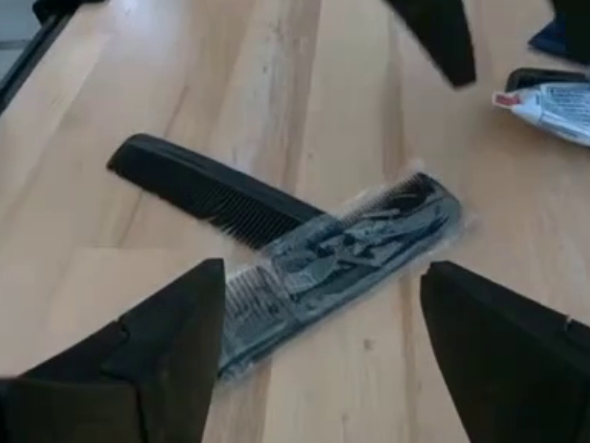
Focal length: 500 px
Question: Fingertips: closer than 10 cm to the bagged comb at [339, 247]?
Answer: Yes.

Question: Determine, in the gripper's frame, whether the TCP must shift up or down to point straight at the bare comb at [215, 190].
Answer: Down.

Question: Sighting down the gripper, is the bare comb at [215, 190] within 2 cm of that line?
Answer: No.

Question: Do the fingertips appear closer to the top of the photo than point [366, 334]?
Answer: Yes.

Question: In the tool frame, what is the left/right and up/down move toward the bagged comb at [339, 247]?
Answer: Right: 1.4 cm and down: 3.0 cm.

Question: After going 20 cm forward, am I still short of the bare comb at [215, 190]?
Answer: No.

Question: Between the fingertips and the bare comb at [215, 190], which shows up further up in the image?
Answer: The bare comb at [215, 190].

